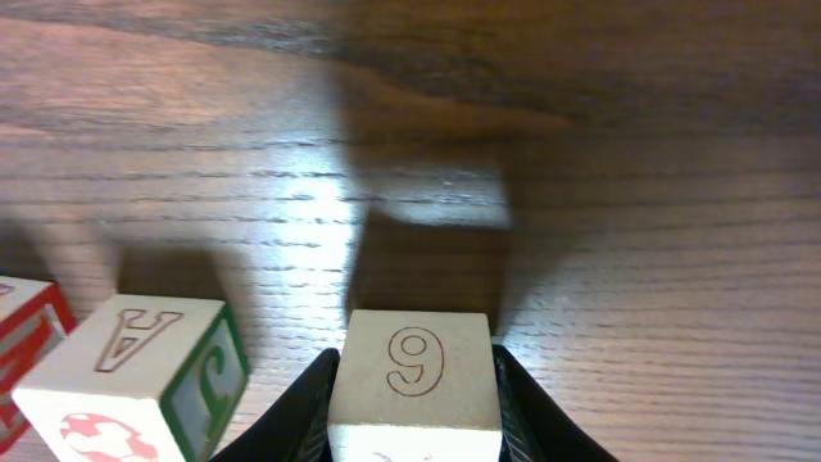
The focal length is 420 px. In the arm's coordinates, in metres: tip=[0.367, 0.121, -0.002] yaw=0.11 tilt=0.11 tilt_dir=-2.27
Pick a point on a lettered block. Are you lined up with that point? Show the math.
Lettered block: pixel (35, 315)
Going straight down, the gripper lands at: (409, 347)
Error right in the picture ~ -0.092 m
Error up in the picture ~ 0.009 m
Picture right, in the arm's axes = (cos(yaw), sin(yaw)) = (cos(0.11), sin(0.11)) = (0.994, 0.110)
Picture up, in the arm's axes = (-sin(yaw), cos(yaw)) = (-0.110, 0.994)
Move = error right * picture right + error up * picture up = -0.092 * (0.994, 0.110) + 0.009 * (-0.110, 0.994) = (-0.092, -0.001) m
Goal = tip + move = (0.367, 0.121) + (-0.092, -0.001) = (0.275, 0.120) m
Length of the move = sqrt((-0.092)**2 + (-0.001)**2) = 0.092 m
Lined up (within 0.02 m)? 0.092 >= 0.02, so no
